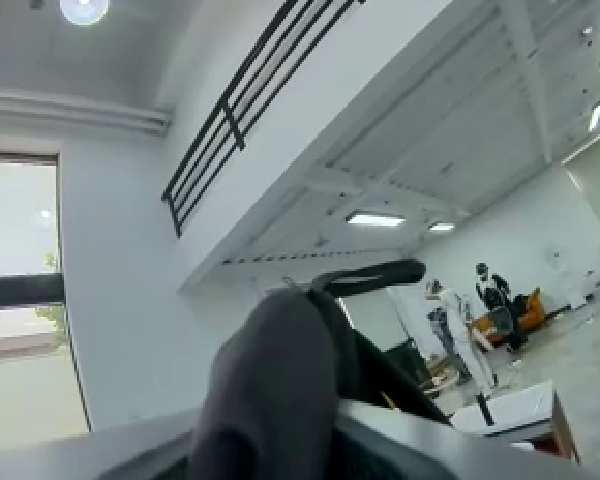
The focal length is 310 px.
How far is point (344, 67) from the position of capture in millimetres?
1714

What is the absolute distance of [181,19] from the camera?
3258 millimetres

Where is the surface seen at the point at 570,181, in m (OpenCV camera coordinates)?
(4.833, -1.043, 4.574)

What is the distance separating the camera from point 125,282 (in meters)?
3.04

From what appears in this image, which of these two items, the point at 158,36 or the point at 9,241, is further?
the point at 158,36

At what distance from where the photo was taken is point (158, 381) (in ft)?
9.03

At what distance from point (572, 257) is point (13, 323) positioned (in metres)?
7.93

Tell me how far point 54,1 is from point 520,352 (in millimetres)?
7942

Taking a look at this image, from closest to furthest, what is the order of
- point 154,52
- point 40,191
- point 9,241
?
point 9,241 < point 40,191 < point 154,52

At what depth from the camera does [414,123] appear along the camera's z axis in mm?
2600

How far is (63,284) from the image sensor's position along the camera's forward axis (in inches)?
107.79

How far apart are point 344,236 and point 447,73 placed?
116.70 inches

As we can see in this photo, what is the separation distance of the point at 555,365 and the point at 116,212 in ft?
18.19

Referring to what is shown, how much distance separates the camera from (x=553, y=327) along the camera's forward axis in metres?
4.28

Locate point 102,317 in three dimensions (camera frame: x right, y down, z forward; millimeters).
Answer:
(-1945, 771, 2716)

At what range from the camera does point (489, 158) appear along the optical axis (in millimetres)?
3949

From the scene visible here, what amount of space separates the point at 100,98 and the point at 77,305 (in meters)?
2.76

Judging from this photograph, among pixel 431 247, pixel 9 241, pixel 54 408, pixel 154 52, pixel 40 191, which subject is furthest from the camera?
pixel 431 247

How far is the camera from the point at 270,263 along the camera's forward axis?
4458 millimetres

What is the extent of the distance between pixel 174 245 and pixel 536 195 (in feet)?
20.00

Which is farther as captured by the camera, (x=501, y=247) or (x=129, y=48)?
(x=501, y=247)

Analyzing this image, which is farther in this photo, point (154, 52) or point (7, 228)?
point (154, 52)

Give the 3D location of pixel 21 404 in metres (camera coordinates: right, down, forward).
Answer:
(-2.464, 1.479, 2.005)
